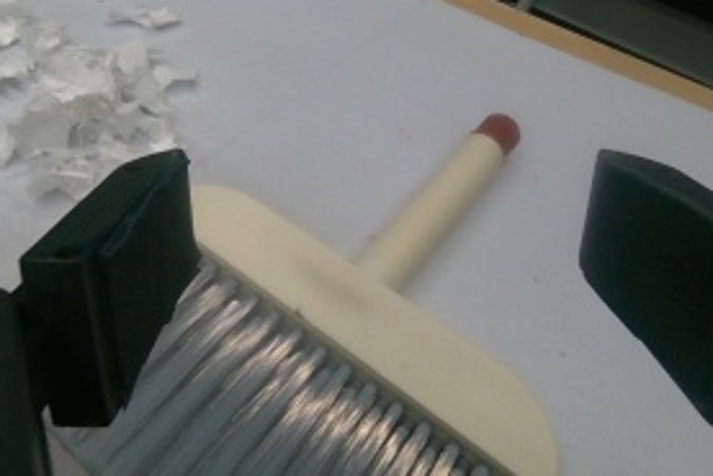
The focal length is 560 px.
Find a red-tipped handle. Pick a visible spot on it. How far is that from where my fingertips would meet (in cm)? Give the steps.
Where the fingertips would meet: pixel (387, 210), depth ≈ 11.2 cm
Red-tipped handle: pixel (444, 199), depth ≈ 26.2 cm
Forward = object depth - fingertip depth = 26.2 - 11.2 = 15.0 cm
Right of the fingertips ≈ 3.8 cm
Down from the fingertips ≈ 0.6 cm
Straight-line distance = √(forward² + right² + down²) = √(15.0² + 3.8² + 0.6²) = 15.5 cm
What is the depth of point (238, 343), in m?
0.191
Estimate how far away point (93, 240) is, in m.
0.068
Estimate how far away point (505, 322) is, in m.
0.220
